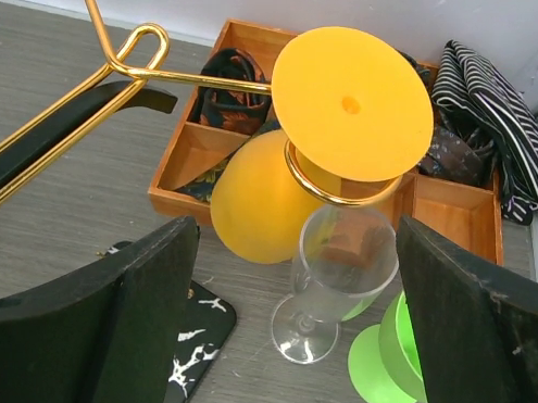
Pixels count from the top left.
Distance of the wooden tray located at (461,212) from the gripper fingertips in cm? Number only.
37.2

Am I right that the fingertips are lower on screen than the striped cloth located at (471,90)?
yes

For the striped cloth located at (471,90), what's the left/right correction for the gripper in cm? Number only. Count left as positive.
-16.9

